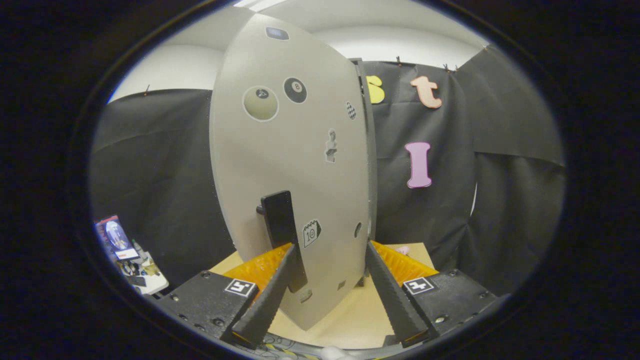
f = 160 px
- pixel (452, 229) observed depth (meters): 0.78
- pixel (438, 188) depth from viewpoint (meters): 0.80
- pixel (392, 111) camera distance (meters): 0.82
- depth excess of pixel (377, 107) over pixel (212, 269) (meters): 0.26
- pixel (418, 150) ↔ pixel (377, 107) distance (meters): 0.39
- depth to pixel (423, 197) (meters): 0.86
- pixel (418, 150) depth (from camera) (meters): 0.81
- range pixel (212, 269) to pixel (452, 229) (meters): 1.53
